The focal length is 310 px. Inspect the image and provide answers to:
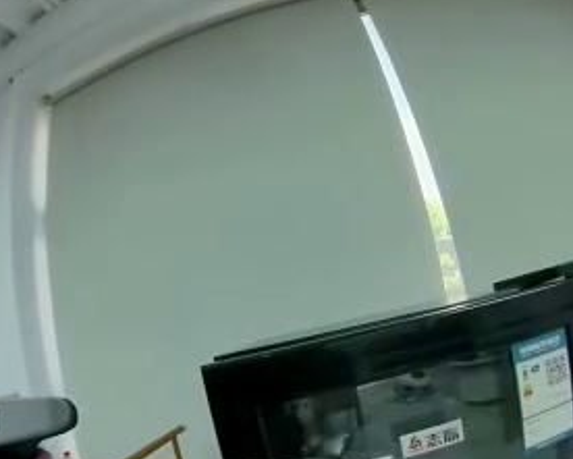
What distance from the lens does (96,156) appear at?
61.37 inches

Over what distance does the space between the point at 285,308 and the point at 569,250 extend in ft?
3.96

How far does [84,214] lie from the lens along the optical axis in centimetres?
148.0

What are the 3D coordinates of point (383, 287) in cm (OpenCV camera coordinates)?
(35.8, 20.7, 111.5)

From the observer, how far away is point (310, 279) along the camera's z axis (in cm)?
117.2

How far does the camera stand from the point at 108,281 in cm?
134.7

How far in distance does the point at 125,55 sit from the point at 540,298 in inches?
84.15

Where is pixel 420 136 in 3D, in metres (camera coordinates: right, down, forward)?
(0.542, -0.403, 1.260)

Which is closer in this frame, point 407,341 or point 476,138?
point 407,341

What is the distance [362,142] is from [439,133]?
32.6cm

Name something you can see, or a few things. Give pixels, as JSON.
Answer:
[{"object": "glass door", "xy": [445, 389]}]

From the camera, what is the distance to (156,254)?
1325mm

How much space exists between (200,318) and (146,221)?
51.6cm

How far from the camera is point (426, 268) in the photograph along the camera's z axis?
43.45 inches

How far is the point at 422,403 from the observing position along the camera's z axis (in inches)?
9.52

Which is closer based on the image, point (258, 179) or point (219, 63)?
point (258, 179)

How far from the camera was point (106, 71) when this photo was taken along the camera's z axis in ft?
5.68

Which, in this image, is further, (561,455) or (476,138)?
(476,138)
